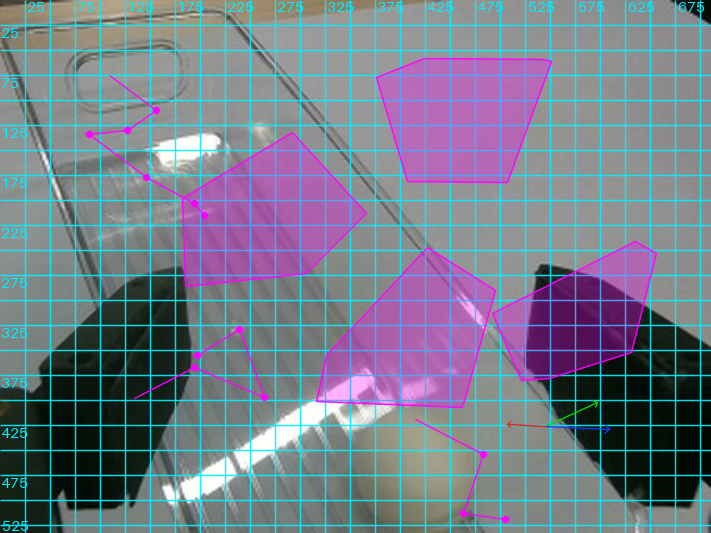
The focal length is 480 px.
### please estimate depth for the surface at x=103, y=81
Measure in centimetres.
21.8

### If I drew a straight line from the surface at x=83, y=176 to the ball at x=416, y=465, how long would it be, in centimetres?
20.9

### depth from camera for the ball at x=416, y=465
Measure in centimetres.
15.2

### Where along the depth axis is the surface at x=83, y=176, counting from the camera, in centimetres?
23.5

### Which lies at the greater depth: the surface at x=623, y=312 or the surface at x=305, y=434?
surface at x=305, y=434

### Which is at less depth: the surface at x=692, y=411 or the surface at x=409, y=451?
surface at x=692, y=411

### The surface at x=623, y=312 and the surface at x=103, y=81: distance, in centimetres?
23.2

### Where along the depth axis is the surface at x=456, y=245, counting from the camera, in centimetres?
27.0

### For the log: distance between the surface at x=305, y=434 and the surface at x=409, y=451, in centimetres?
5.1

